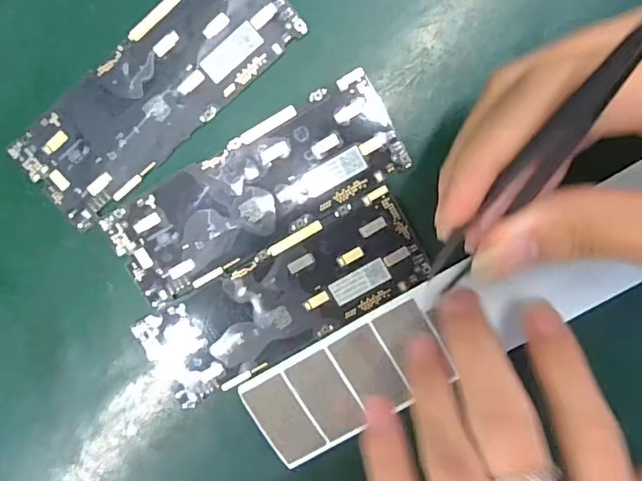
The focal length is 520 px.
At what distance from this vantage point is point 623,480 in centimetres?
16.5

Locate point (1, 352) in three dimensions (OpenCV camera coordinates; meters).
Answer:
(-0.142, 0.050, 0.230)

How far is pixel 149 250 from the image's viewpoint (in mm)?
218

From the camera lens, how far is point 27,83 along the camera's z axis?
21.2cm

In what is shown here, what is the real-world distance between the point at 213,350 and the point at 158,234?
0.182 feet

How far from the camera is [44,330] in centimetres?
22.8

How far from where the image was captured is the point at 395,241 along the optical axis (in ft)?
0.703

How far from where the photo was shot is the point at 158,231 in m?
0.217

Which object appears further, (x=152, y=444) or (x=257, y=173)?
(x=152, y=444)

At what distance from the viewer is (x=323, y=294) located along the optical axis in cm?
22.0

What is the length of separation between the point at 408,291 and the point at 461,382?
0.172ft

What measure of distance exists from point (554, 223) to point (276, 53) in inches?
4.87

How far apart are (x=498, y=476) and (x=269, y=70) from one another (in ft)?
0.546

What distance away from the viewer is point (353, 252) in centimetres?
21.7

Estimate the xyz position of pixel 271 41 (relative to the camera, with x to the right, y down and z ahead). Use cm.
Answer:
(-1.9, -7.9, 20.3)

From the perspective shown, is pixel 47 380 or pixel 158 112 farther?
pixel 47 380

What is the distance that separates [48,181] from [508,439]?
0.200 metres

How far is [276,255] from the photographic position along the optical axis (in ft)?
0.713

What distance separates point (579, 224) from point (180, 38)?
16.0 centimetres

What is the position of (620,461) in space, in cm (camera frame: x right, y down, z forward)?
(9.6, 7.1, 16.6)
